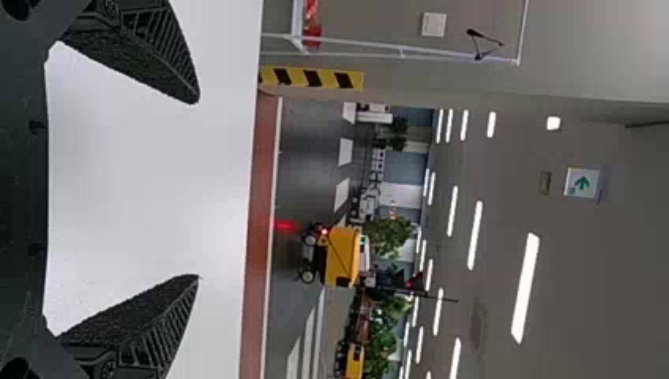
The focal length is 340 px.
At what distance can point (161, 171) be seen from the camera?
1.048 feet

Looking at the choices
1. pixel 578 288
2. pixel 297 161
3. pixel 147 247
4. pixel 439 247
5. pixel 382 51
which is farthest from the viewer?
pixel 439 247

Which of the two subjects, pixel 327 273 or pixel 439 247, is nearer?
pixel 327 273

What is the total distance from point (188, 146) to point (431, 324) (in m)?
10.16

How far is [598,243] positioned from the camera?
2.65 metres

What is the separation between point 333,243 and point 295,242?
19.21 inches

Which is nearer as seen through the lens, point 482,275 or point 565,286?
point 565,286

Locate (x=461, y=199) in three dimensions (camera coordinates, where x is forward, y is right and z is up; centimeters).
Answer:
(783.3, 291.0, -26.7)

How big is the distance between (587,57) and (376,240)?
7618 mm

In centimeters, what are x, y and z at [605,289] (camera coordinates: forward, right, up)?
(250.8, 200.5, -75.4)

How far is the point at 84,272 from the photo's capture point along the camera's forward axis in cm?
24.7

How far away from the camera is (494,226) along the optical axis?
526.2cm

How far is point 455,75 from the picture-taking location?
1887 mm

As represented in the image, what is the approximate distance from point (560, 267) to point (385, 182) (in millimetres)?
10959

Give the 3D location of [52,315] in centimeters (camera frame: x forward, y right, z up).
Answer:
(22.7, -18.9, -8.5)

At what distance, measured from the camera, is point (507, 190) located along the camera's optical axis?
4.87 m

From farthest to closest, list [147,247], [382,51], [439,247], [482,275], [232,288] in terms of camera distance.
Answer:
[439,247] > [482,275] > [382,51] > [232,288] > [147,247]

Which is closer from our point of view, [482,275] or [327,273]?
[327,273]

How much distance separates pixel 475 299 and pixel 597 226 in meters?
3.51

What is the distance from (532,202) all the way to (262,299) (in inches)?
126.64

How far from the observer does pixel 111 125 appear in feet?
0.84

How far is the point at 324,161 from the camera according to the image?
5.45 metres

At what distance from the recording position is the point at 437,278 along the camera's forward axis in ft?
30.99
